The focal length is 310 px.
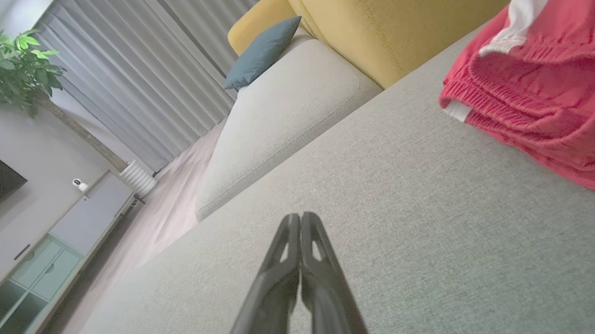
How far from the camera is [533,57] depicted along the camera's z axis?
7.20 inches

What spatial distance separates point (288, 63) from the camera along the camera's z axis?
4.467ft

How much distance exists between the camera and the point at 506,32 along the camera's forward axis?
204 millimetres

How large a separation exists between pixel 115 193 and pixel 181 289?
308.6 centimetres

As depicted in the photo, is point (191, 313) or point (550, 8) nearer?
point (550, 8)

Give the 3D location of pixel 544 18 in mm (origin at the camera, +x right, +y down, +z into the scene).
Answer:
(159, -96, 200)

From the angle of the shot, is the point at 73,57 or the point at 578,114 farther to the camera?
the point at 73,57

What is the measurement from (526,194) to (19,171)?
11.766 ft

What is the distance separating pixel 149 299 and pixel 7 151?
3.268 m

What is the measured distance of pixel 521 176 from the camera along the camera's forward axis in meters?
0.207

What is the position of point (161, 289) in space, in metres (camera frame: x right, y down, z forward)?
(-0.201, 0.182, 0.431)

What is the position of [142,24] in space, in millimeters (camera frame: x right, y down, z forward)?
(-1721, -1578, 3505)

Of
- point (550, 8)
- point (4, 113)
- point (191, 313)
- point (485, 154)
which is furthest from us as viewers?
point (4, 113)

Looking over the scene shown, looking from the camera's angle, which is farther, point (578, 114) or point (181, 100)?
point (181, 100)

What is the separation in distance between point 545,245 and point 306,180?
0.841ft

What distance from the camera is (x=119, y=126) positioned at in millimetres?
4017

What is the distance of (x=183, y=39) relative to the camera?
3593 millimetres

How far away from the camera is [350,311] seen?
6.4cm

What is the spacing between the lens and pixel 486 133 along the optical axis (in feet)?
0.837

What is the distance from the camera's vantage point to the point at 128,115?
12.998 feet

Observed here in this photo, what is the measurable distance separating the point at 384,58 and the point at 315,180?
35.2cm

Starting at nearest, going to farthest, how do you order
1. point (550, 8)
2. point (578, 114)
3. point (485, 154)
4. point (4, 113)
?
1. point (578, 114)
2. point (550, 8)
3. point (485, 154)
4. point (4, 113)

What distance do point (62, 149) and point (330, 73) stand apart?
3470 mm
